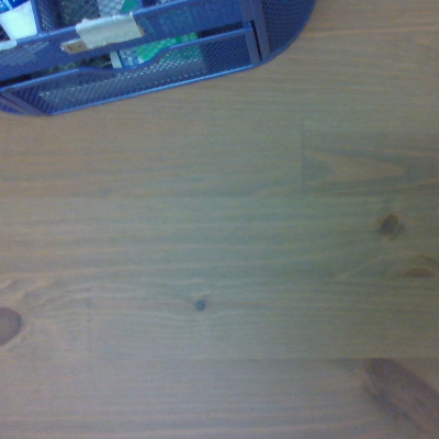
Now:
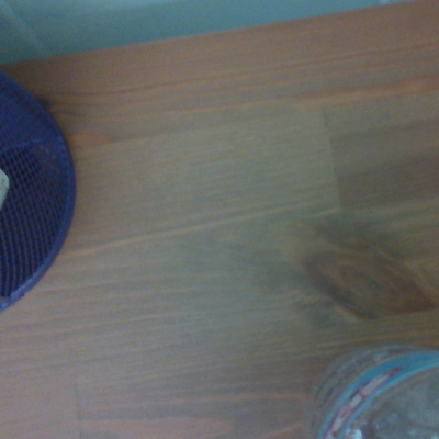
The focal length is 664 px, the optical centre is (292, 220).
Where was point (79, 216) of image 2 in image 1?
[317, 8]
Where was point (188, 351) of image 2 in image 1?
[381, 116]
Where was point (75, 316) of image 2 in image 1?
[307, 78]
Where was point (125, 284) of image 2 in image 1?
[344, 62]
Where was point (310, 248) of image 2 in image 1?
out of view
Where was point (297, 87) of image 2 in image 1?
out of view
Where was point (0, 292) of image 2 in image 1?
[272, 46]
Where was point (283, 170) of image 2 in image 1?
out of view
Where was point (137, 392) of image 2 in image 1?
[343, 137]
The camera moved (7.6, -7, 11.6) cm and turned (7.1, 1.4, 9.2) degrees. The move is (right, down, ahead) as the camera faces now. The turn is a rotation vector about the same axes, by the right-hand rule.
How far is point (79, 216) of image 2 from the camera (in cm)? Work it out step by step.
Same point in image 1: (317, 8)
Lens distortion: small
With the camera's turn undone = (317, 8) rotated by (-7.1, -1.4, -9.2) degrees = (274, 95)
Shift in x = 274 − 79 = 195 px
Pixels from centre = 274 − 292 = -18 px
Depth = (focal length × move right − pixels from centre × move ahead) / shift = (664 × 7.6 − (-18) × 11.6) / 195 = (5046.4 − (-208.8)) / 195 = 5255.2 / 195 = 26.9 cm
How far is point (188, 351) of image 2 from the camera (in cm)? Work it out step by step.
Same point in image 1: (381, 116)
Lens distortion: small
With the camera's turn undone = (381, 116) rotated by (-7.1, -1.4, -9.2) degrees = (353, 188)
Shift in x = 353 − 188 = 165 px
Pixels from centre = 353 − 292 = 61 px
Depth = (focal length × move right − pixels from centre × move ahead) / shift = (664 × 7.6 − 61 × 11.6) / 165 = (5046.4 − 707.6) / 165 = 4338.8 / 165 = 26.3 cm
